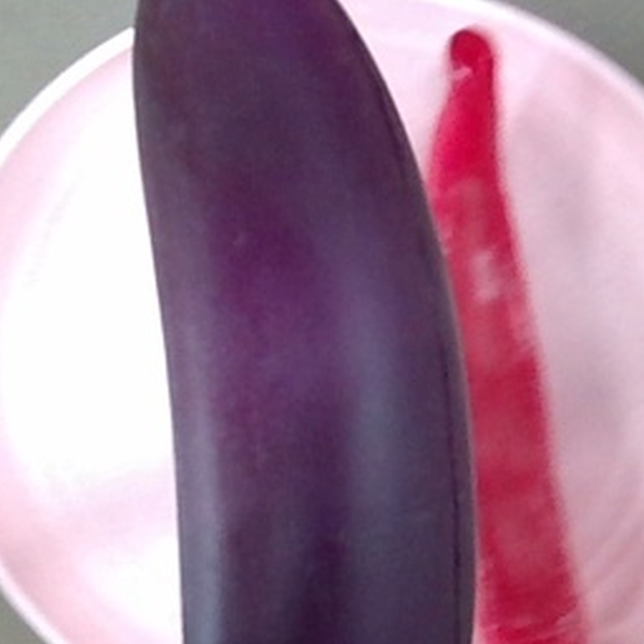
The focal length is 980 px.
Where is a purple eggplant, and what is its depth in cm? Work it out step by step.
Position in the image: (313, 345)
Edge pixels: (175, 424), (467, 405)
Span in pixels = √((467 - 175)² + (424 - 405)²) = 293 px
True span ≈ 3.3 cm
Depth = focal length × true span / span in pixels = 980 × 3.3 / 293 = 11.0 cm
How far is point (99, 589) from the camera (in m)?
0.257
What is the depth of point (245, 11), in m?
0.108
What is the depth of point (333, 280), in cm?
10.5
